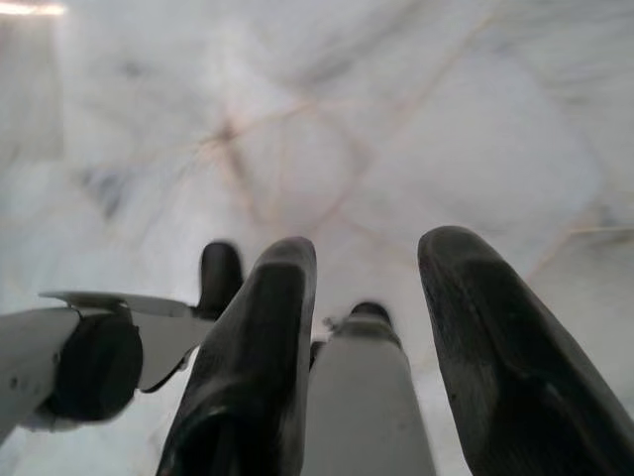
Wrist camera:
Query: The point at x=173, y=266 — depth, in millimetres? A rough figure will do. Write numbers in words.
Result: Seven hundred sixteen millimetres
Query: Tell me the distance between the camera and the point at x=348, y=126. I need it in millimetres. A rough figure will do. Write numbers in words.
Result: Six hundred forty-nine millimetres
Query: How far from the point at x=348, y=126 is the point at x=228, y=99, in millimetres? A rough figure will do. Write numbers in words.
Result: Two hundred twelve millimetres
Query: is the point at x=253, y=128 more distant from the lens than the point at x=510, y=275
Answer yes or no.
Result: Yes
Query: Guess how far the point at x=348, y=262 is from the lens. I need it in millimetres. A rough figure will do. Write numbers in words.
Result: Six hundred fifty millimetres
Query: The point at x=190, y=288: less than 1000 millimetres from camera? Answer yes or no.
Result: Yes
